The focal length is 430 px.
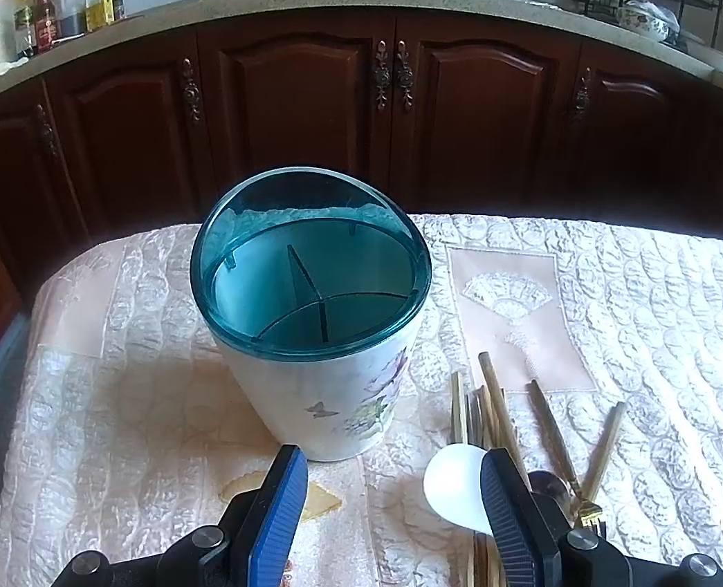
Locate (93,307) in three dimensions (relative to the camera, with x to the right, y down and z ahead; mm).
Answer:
(-236, 3, 325)

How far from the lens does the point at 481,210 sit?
41.41 inches

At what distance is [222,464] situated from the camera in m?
0.252

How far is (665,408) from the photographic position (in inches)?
10.71

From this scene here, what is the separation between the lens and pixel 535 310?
0.341m

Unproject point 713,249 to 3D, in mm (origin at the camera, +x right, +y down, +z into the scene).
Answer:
(413, -72, 382)

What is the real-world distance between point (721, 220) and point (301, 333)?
1154 millimetres

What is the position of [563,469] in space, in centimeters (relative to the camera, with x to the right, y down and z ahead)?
(13.3, 11.2, 24.2)

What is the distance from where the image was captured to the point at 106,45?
0.691 m

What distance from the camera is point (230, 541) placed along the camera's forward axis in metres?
0.074

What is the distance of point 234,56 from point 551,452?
2.900 feet

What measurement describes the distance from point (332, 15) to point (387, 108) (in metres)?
0.243

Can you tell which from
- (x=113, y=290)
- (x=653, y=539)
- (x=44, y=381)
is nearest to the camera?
(x=653, y=539)

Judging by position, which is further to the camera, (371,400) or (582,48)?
(582,48)

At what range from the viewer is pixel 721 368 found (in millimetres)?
299

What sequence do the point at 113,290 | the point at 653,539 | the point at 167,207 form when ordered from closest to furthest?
the point at 653,539
the point at 113,290
the point at 167,207

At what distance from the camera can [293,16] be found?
2.376 ft

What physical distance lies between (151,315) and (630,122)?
1113 millimetres

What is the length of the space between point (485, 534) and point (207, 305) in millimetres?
194

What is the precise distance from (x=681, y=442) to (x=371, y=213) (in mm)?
283

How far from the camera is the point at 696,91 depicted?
784 millimetres

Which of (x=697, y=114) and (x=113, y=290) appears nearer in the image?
(x=113, y=290)
